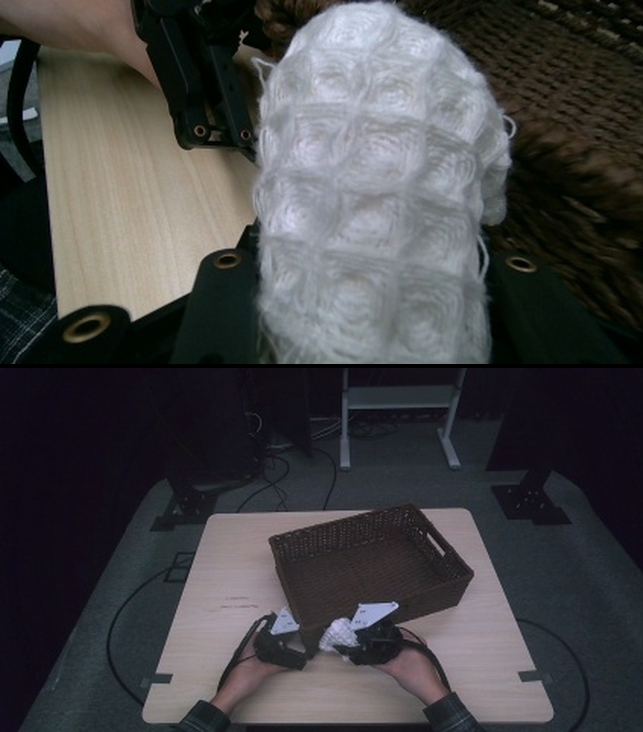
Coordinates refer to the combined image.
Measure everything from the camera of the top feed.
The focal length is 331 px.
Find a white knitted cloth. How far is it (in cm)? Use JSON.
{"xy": [371, 188], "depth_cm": 6.3}
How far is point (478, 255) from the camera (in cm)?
6.8
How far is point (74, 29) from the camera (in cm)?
18.9
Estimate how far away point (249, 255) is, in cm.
7.7
